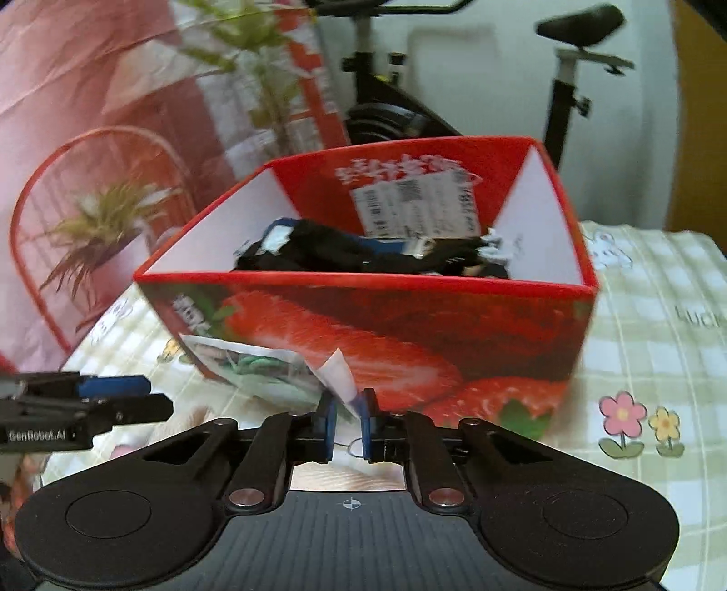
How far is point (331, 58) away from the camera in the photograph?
0.959 m

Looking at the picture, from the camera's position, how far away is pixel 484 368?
157mm

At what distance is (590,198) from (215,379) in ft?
4.069

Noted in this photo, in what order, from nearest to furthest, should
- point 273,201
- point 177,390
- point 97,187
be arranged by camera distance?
point 177,390 → point 273,201 → point 97,187

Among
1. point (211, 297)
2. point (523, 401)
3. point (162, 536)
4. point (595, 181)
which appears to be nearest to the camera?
point (162, 536)

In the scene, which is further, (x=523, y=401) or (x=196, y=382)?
(x=196, y=382)

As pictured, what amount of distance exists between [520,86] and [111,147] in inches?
45.22

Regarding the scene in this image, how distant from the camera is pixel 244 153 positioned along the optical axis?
719 mm

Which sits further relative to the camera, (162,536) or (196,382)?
(196,382)

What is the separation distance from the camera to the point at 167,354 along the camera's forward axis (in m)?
0.363

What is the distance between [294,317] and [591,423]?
0.211 metres

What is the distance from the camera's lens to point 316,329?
0.184 meters

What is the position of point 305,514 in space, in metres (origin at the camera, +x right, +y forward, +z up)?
(-0.007, 0.053, -0.035)

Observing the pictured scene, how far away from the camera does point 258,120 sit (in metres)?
0.711

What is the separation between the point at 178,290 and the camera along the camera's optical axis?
0.214m

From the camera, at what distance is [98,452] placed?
0.899ft

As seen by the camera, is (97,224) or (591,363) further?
(97,224)

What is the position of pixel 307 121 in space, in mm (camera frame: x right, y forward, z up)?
(-110, 816, 538)

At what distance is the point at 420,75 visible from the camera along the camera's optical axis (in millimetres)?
985

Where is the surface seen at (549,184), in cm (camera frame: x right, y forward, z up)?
(13.9, 19.2, 9.2)

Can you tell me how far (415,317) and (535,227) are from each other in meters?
0.124

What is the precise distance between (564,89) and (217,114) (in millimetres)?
819

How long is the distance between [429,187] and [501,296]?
0.781ft
